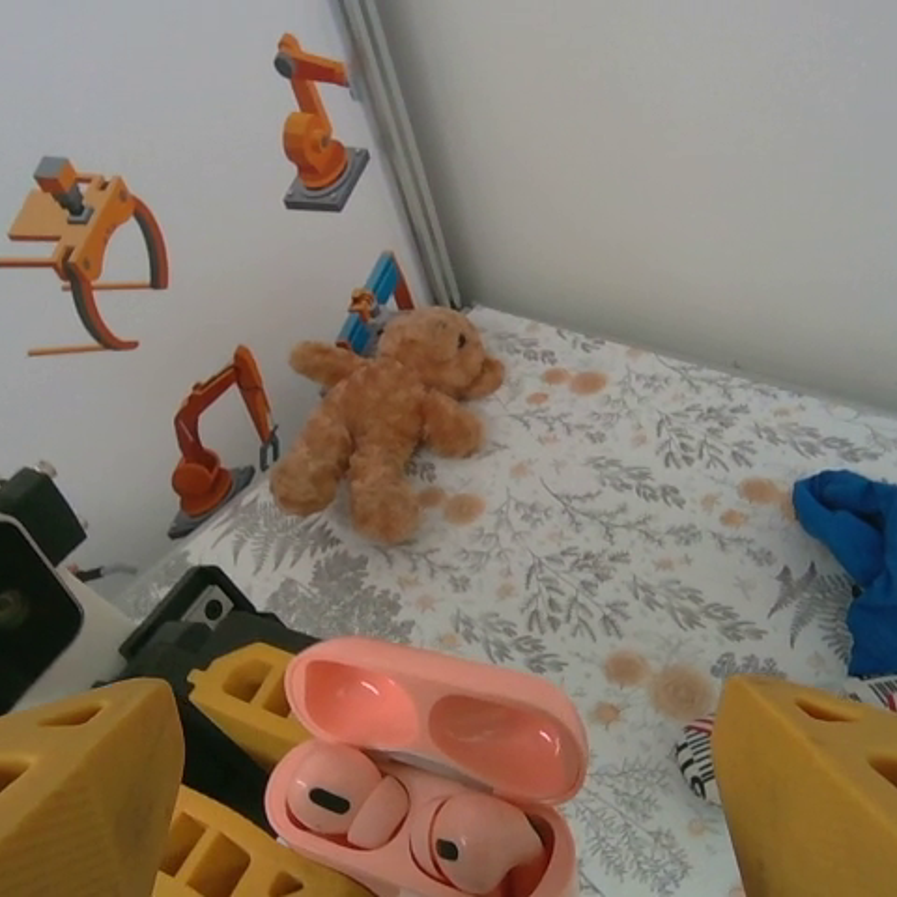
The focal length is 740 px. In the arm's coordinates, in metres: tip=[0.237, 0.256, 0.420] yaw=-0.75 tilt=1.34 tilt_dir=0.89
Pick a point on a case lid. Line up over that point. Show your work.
Case lid: at (501, 727)
Going straight down, the gripper lands at: (519, 856)
Error right in the image ≈ -0.001 m
Error up in the image ≈ 0.020 m
Image right, in the arm's axes = (cos(yaw), sin(yaw)) = (cos(-0.75), sin(-0.75)) = (0.732, -0.682)
Image up, in the arm's axes = (-sin(yaw), cos(yaw)) = (0.682, 0.732)
Move = error right × image right + error up × image up = -0.001 × (0.732, -0.682) + 0.020 × (0.682, 0.732) = (0.013, 0.015) m
Target = tip + move = (0.237, 0.256) + (0.013, 0.015) = (0.250, 0.271) m
Length of the move = √(0.013² + 0.015²) = 0.01985 m
Lined up already (within 0.02 m)? 0.01985 < 0.02, so yes
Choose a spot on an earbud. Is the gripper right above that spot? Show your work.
Earbud: at (339, 795)
Going straight down, the gripper lands at: (519, 856)
Error right in the image ≈ -0.031 m
Error up in the image ≈ 0.012 m
Image right, in the arm's axes = (cos(yaw), sin(yaw)) = (cos(-0.75), sin(-0.75)) = (0.732, -0.682)
Image up, in the arm's axes = (-sin(yaw), cos(yaw)) = (0.682, 0.732)
Move = error right × image right + error up × image up = -0.031 × (0.732, -0.682) + 0.012 × (0.682, 0.732) = (-0.015, 0.030) m
Target = tip + move = (0.237, 0.256) + (-0.015, 0.030) = (0.222, 0.286) m
Length of the move = √((-0.015)² + 0.030²) = 0.034 m
Lined up (within 0.02 m)? 0.034 ≥ 0.02, so no
